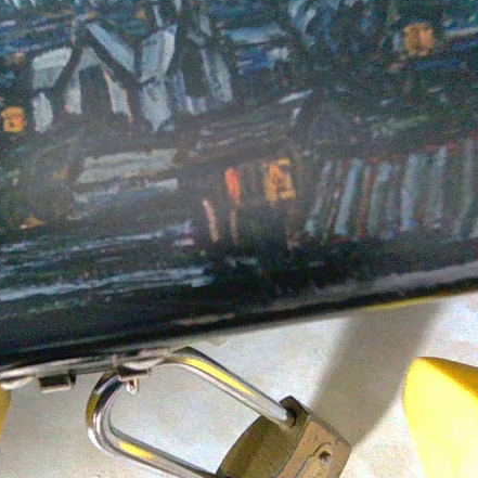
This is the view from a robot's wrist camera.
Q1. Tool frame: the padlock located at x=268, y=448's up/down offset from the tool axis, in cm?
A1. Down 2.4 cm

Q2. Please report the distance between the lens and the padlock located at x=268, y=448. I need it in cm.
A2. 10.4 cm

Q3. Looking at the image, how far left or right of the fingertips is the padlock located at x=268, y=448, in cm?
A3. Right 1.5 cm

